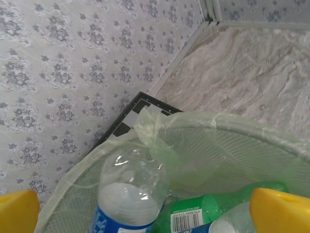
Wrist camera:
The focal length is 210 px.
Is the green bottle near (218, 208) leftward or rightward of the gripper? right
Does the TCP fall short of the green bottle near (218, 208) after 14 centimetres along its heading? no
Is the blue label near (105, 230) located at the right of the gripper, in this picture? no
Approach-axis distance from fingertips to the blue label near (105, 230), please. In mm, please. 53 millimetres
